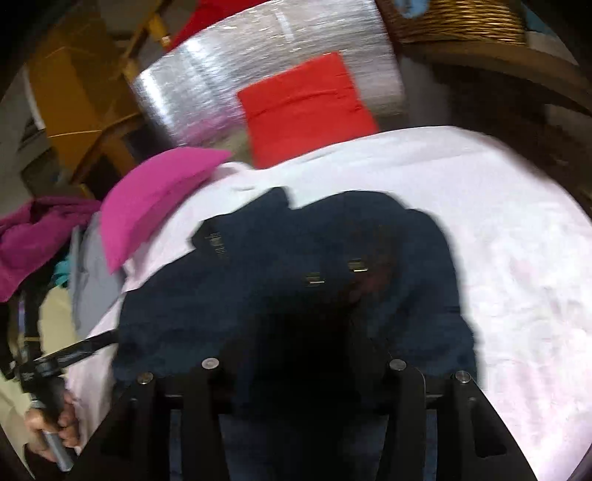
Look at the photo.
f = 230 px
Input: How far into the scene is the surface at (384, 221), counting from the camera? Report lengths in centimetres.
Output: approx. 22.8 centimetres
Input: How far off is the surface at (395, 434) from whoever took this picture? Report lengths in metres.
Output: approx. 0.045 metres
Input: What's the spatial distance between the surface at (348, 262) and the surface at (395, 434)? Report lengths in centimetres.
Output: approx. 17.3 centimetres
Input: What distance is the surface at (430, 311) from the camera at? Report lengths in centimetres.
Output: approx. 14.8 centimetres
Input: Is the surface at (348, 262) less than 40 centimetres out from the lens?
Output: yes
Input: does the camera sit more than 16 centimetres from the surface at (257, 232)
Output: yes
